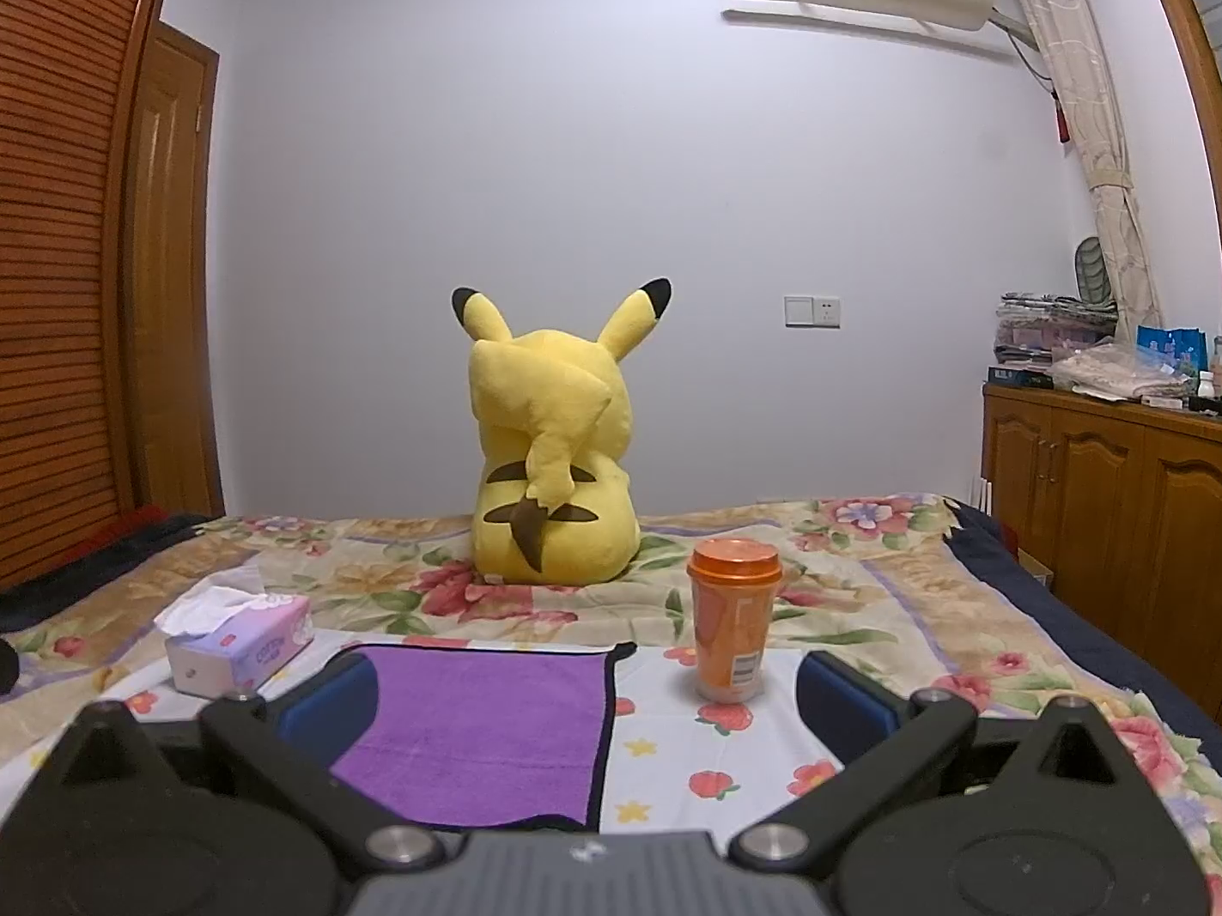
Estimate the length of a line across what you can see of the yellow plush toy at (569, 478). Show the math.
Actual size ≈ 35.4 cm
Edges: (563, 332), (575, 585)
Size in the image = √((575 − 563)² + (585 − 332)²) = 253 px
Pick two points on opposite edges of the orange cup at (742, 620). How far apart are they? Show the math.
Actual size ≈ 6.5 cm
Edges: (694, 620), (770, 620)
Size in the image = 770 − 694 = 76 px
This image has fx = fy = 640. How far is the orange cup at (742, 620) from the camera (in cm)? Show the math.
Depth = focal length × actual size / size in the image = 640 × 6.5 / 76 = 54.7 cm
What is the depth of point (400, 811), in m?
0.385
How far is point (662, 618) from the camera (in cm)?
75.0
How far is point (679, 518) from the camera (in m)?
1.127
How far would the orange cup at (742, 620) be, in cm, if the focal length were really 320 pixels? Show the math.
Depth = focal length × actual size / size in the image = 320 × 6.5 / 76 = 27.4 cm
